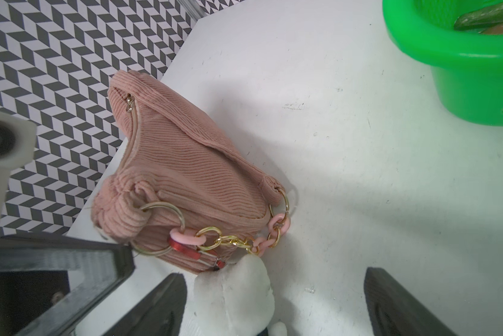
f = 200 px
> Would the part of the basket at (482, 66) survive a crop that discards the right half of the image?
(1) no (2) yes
1
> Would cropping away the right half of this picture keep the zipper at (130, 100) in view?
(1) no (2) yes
2
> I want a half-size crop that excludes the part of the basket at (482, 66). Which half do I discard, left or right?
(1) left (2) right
2
